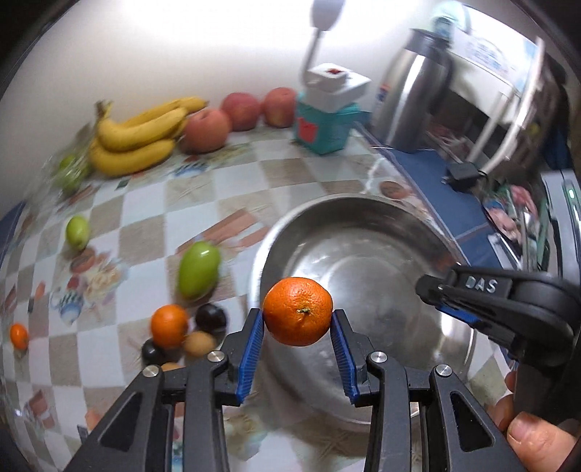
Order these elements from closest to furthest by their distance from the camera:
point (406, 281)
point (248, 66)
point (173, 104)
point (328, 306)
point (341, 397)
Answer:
point (328, 306), point (341, 397), point (406, 281), point (173, 104), point (248, 66)

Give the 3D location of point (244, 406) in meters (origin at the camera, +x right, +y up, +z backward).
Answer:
(-0.040, -0.122, -0.149)

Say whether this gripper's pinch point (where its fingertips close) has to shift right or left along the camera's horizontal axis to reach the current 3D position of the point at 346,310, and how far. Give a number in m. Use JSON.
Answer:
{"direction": "right", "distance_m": 0.049}

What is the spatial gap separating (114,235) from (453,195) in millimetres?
552

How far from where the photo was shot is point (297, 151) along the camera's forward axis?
32.3cm

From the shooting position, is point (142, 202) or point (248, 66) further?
point (248, 66)

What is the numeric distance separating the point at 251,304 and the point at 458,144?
647 millimetres

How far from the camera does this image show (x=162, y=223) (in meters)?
0.23

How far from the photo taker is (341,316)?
0.371 feet

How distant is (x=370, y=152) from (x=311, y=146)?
11.6 centimetres

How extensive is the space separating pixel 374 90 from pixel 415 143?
0.21m

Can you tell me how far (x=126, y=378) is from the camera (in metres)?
0.14

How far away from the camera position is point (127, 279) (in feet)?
0.62

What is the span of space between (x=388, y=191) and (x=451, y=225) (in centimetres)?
12.0

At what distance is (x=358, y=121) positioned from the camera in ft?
1.40

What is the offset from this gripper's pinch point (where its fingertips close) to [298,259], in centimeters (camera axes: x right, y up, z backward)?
(0.4, 3.1, -8.9)

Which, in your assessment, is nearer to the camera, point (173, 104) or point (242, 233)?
point (242, 233)

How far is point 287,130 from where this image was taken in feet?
1.18

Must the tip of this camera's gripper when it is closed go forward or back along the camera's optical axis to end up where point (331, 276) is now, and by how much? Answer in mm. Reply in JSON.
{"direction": "forward", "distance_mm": 90}

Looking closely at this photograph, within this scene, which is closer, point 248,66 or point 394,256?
point 394,256

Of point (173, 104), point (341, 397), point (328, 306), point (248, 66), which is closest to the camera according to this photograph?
point (328, 306)

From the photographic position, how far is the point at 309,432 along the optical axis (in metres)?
0.14

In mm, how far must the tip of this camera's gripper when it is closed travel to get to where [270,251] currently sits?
74

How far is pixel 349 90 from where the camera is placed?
0.23 m

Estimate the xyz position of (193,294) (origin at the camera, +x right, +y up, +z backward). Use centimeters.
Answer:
(-8.5, -3.2, -17.2)

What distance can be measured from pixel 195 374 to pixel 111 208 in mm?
293

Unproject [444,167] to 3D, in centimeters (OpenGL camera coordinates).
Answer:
(33.9, 20.0, -39.0)
